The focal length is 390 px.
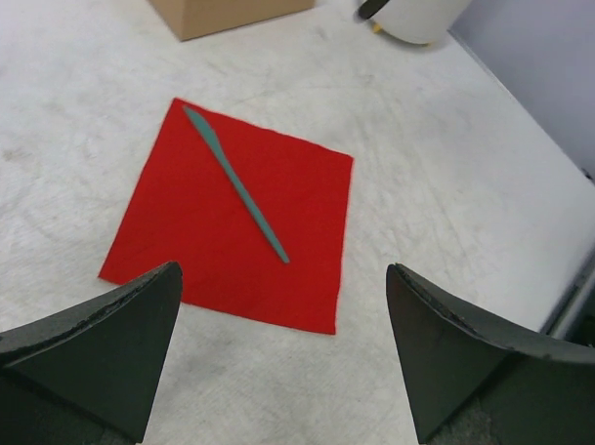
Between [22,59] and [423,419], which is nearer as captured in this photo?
[423,419]

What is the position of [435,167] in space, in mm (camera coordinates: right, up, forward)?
(171, 69, 477)

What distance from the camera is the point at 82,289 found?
0.958ft

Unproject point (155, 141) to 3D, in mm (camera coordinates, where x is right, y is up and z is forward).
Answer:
(-134, 77, 363)

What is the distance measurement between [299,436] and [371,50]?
1.575 ft

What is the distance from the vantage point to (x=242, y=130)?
1.317 ft

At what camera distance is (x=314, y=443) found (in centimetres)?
30.1

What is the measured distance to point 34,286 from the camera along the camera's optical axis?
28.2 cm

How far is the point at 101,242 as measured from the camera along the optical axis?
311 mm

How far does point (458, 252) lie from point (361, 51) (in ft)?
0.975

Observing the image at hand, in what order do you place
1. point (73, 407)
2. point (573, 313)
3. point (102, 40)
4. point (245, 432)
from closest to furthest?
point (73, 407), point (245, 432), point (102, 40), point (573, 313)

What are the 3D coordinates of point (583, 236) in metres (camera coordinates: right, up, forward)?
(0.392, -0.019, 0.519)

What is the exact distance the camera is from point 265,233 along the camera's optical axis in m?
0.357

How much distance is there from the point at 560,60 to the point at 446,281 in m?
0.439

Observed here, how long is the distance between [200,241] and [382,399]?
0.211m

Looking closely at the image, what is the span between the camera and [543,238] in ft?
1.608

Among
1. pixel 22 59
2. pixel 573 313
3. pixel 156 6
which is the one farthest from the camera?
pixel 573 313

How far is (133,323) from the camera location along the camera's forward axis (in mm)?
105

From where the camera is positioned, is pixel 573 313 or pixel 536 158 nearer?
pixel 573 313

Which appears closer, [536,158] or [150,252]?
[150,252]

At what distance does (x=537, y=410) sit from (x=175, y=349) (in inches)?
11.11

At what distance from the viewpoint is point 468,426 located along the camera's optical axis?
7.8 centimetres

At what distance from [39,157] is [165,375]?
211mm
